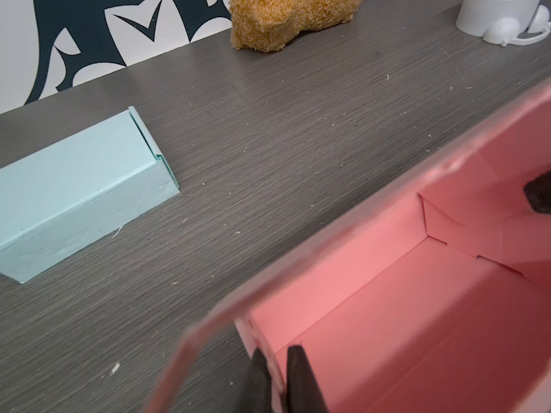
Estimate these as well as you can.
Which is closest to the camera between the spot at [42, 387] and the spot at [164, 197]? The spot at [42, 387]
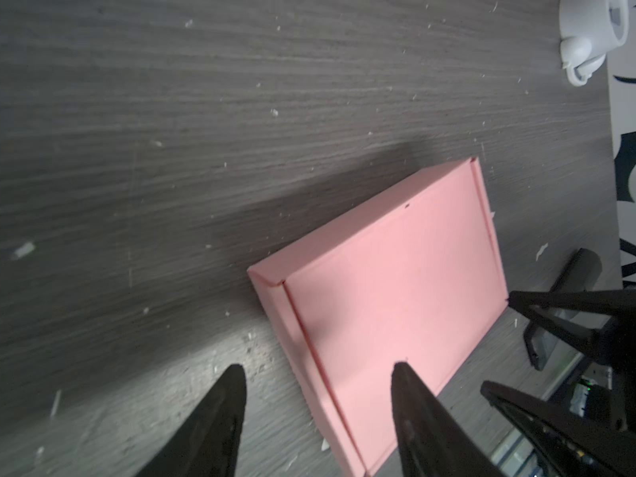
Which is closest to the camera between the spot at [521, 341] and the spot at [113, 54]? The spot at [113, 54]
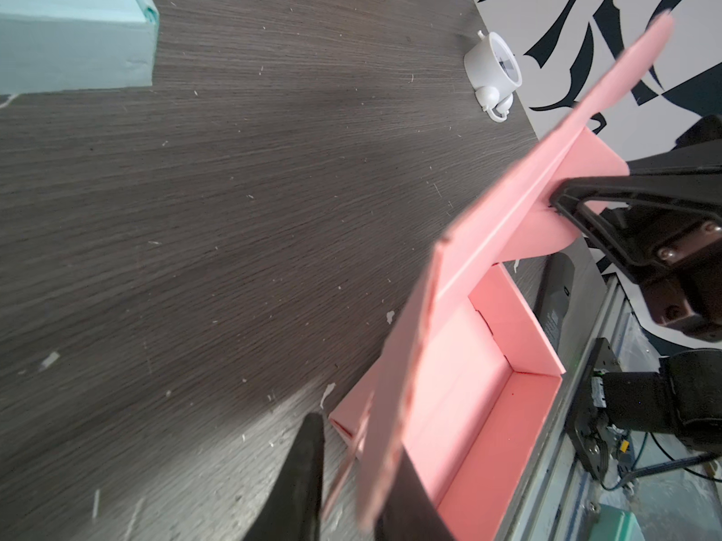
Which is closest to the camera between the spot at [374, 90] and the spot at [577, 435]? The spot at [374, 90]
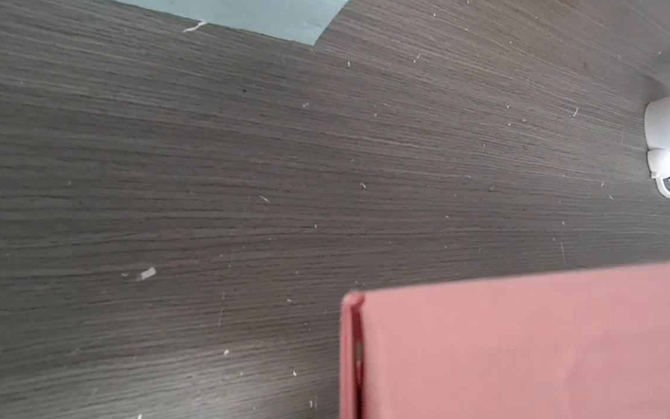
Which is closest to the camera between the spot at [359, 12] and the spot at [229, 377]? The spot at [229, 377]
